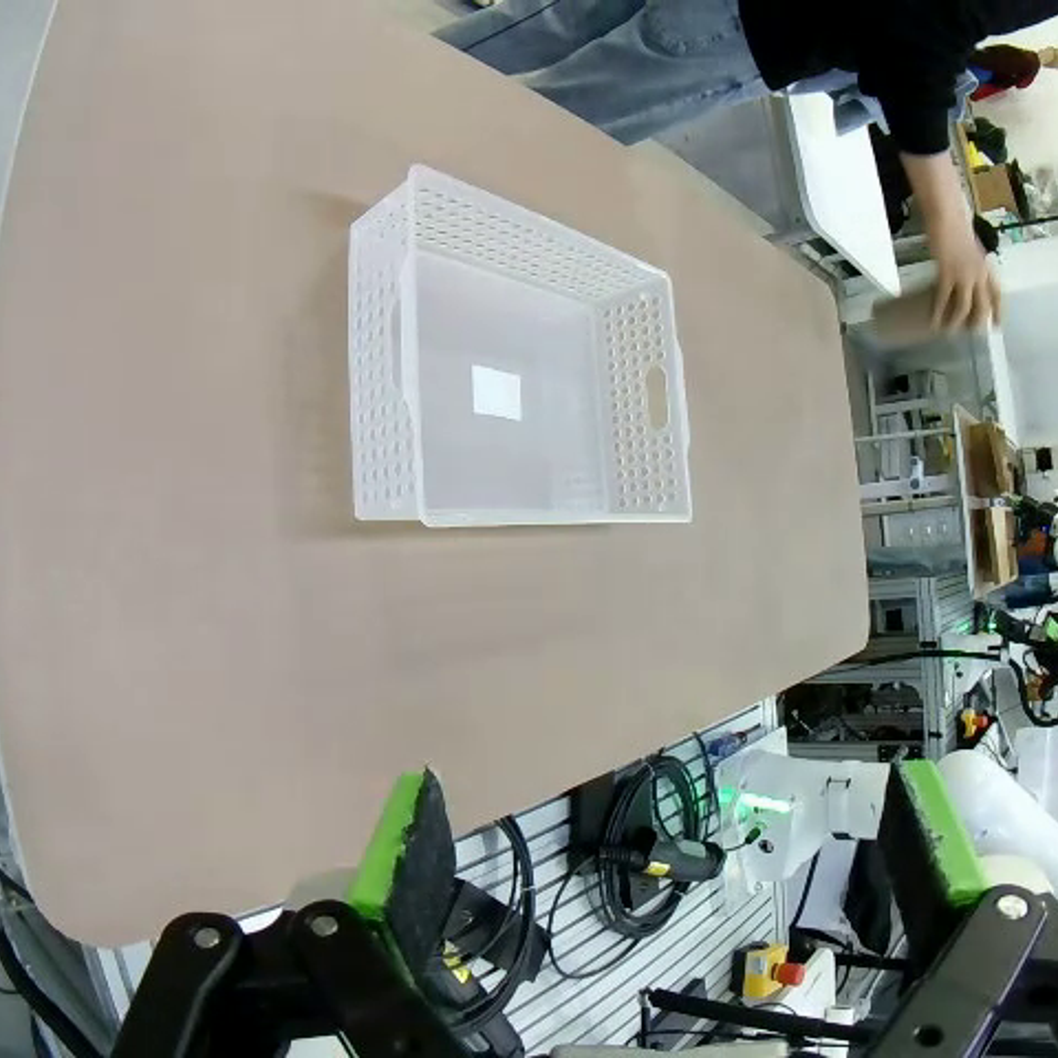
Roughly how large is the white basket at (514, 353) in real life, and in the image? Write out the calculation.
Actual size: about 21.5 cm
Edge pixels: (514, 203), (521, 525)
Size in pixels = sqrt((521 - 514)^2 + (525 - 203)^2) = 322 px
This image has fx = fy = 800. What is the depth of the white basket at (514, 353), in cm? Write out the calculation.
Depth = focal length * actual size / size in pixels = 800 * 21.5 / 322 = 53.4 cm
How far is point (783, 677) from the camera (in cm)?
93.6
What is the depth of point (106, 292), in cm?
32.8
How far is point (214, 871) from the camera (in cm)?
35.2
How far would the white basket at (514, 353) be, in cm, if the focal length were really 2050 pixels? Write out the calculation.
Depth = focal length * actual size / size in pixels = 2050 * 21.5 / 322 = 136.9 cm
